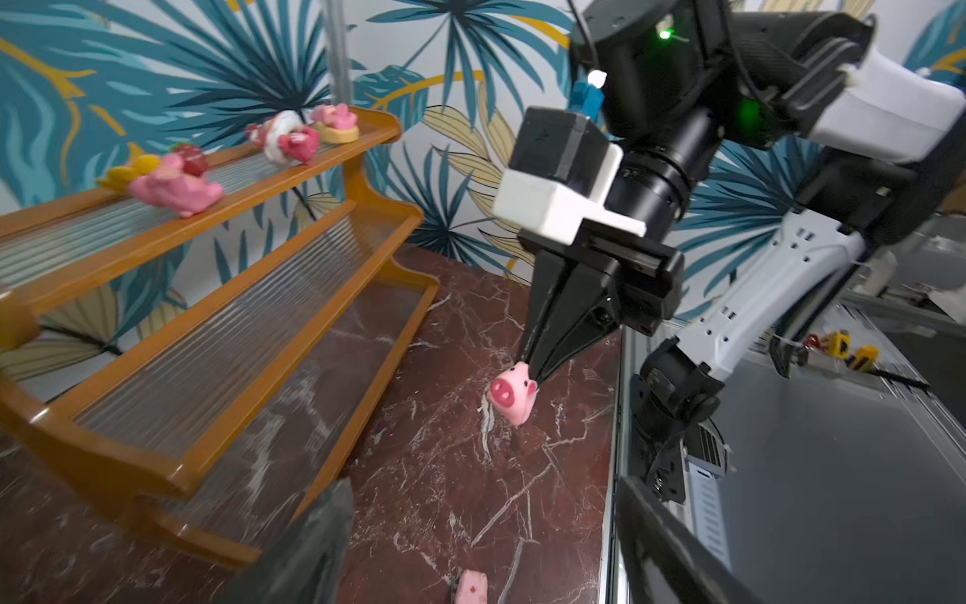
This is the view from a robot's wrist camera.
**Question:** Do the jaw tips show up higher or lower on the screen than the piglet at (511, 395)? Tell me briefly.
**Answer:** In the camera image, the jaw tips appear lower than the piglet at (511, 395).

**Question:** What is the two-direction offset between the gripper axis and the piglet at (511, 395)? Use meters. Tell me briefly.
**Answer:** You'd move 0.017 meters to the right and 0.045 meters down.

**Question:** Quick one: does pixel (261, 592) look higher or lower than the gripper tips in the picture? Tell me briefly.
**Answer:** In the picture, pixel (261, 592) appears lower than the gripper tips.

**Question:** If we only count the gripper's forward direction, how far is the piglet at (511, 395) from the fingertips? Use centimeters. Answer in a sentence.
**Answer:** The along-axis distance from the fingertips to the piglet at (511, 395) works out to 8.9 centimeters.

